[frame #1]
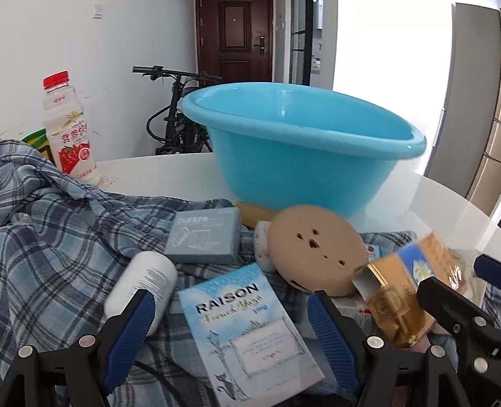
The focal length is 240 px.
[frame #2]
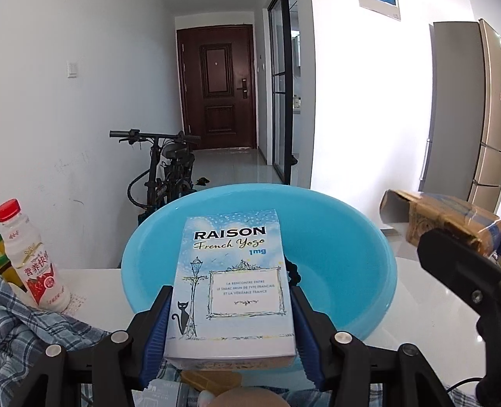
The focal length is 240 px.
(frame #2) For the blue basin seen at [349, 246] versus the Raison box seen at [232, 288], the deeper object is the blue basin.
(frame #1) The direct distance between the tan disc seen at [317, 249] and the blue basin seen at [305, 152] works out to 8cm.
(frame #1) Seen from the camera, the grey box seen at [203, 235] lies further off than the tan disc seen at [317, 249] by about 4cm.
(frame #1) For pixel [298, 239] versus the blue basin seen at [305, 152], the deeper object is the blue basin seen at [305, 152].
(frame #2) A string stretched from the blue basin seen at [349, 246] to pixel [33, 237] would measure 46cm.
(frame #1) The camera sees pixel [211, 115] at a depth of 19cm.
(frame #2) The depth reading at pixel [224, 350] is 8cm.
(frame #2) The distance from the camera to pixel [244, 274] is 11cm.
